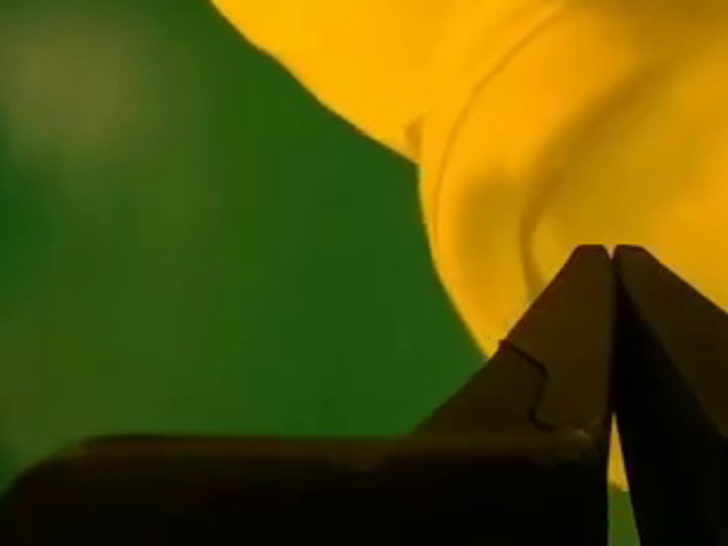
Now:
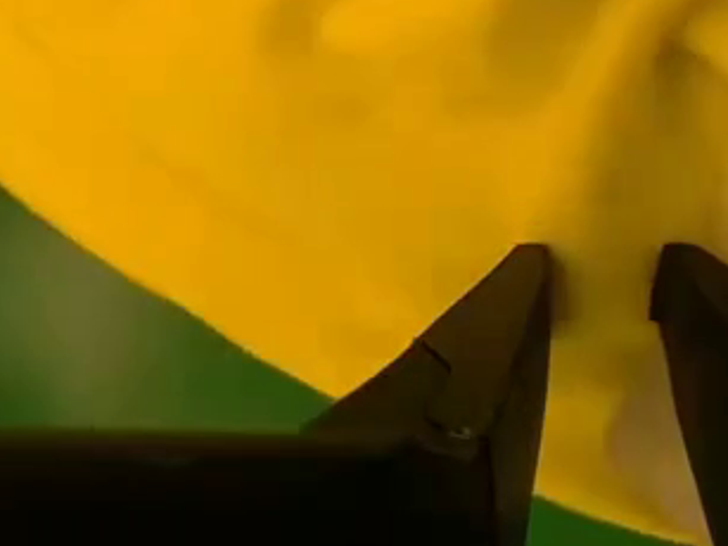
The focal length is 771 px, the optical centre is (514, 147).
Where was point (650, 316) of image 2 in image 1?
moved
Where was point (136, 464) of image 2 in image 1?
on the gripper
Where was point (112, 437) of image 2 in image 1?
on the gripper
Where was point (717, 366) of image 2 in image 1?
on the gripper
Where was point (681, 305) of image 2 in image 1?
on the gripper
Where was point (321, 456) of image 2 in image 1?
on the gripper
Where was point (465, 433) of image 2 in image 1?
on the gripper
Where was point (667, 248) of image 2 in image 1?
on the gripper
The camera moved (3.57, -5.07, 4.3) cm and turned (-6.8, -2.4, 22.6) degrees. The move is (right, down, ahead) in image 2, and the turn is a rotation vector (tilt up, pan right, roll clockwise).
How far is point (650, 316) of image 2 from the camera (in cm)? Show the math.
In image 1: it moved, so can't triangulate
Depth ≈ 11.5 cm
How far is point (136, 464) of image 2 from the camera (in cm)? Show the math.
In image 1: it moves with the camera, so can't triangulate
Depth ≈ 3.5 cm
